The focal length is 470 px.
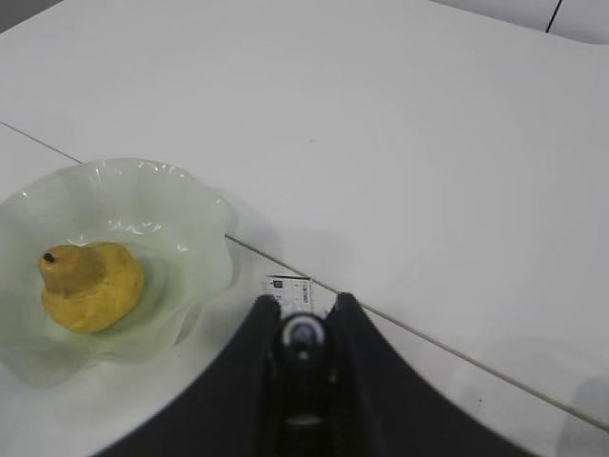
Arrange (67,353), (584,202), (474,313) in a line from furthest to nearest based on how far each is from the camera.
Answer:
1. (584,202)
2. (474,313)
3. (67,353)

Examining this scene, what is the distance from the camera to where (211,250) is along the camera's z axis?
40.8cm

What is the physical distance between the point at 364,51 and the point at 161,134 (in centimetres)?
32.2

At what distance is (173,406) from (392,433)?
0.109 feet

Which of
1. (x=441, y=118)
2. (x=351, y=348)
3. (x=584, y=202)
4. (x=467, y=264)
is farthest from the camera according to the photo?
(x=441, y=118)

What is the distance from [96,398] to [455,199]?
1.258 feet

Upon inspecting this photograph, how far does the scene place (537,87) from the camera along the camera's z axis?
637 mm

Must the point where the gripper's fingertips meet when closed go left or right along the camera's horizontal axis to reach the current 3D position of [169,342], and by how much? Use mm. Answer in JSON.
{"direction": "left", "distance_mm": 101}

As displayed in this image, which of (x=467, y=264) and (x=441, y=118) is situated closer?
(x=467, y=264)

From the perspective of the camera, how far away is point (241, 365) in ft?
0.28

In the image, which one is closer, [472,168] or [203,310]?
[203,310]

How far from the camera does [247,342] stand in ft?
0.30

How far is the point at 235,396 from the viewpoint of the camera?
0.07m

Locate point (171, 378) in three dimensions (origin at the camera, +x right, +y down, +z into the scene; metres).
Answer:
(-0.106, 0.133, 0.372)

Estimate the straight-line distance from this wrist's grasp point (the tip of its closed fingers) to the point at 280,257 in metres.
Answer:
0.33

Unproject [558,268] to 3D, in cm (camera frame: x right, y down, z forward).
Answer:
(23.9, 5.5, 44.7)

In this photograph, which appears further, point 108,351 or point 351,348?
point 108,351

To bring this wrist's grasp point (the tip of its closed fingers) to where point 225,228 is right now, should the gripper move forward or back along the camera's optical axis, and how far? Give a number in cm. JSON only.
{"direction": "forward", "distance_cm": 28.7}

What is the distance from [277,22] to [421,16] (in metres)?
0.23

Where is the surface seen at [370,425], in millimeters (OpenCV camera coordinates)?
(9, 31, 67)

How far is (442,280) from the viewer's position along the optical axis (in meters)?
0.44

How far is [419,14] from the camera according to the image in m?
0.76

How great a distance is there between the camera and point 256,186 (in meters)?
0.51

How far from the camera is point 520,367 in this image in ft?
1.26

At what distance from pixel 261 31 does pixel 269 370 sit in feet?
2.31

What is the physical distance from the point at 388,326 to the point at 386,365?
335mm

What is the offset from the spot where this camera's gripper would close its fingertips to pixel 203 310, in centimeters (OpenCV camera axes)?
(-8.9, 6.3, 29.1)
